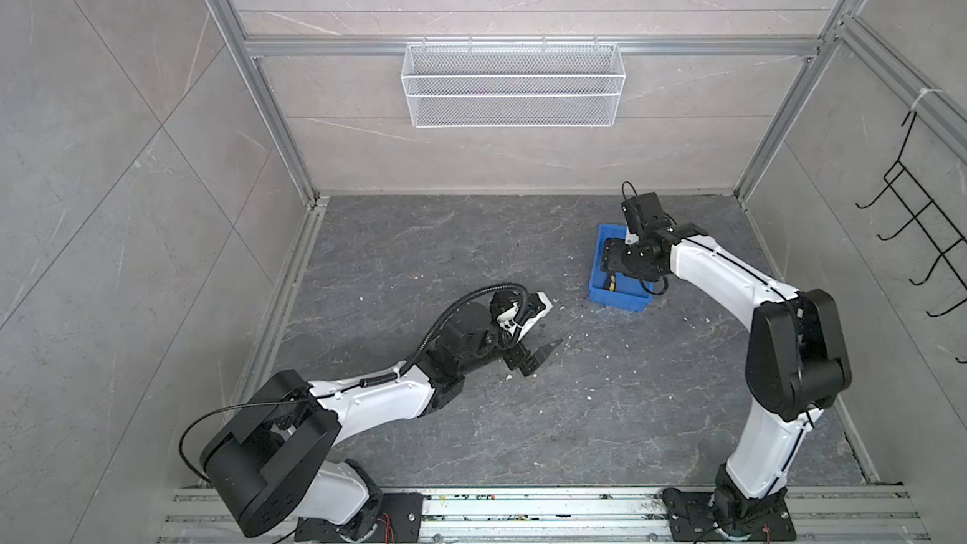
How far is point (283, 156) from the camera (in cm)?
112.8
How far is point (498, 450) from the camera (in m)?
0.821
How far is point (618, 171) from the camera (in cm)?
121.3
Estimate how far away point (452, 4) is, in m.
0.891
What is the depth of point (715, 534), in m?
0.733
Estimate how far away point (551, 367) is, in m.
0.922
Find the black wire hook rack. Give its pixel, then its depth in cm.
(956, 273), 68.0 cm
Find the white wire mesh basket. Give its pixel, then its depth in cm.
(440, 93), 95.9 cm
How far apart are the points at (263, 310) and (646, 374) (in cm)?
87.0
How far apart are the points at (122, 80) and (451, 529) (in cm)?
85.4
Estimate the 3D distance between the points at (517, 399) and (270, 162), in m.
0.791
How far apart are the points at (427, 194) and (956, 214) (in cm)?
106.4
